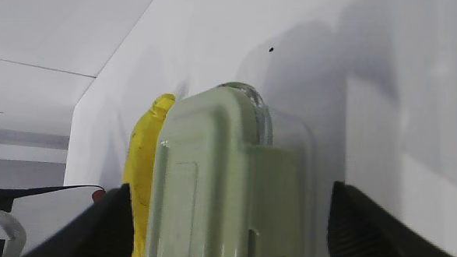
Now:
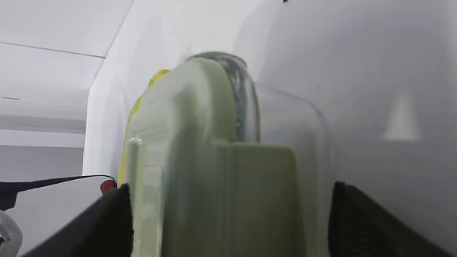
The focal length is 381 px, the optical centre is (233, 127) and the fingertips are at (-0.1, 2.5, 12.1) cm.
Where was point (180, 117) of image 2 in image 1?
[214, 126]
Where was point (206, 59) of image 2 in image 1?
[232, 88]
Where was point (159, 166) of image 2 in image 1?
[192, 162]
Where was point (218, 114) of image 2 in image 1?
[245, 125]
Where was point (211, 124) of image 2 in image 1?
[240, 132]
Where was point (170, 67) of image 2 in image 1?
[172, 92]
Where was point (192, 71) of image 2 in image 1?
[223, 95]
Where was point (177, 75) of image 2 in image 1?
[207, 98]
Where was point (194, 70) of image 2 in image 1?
[224, 95]
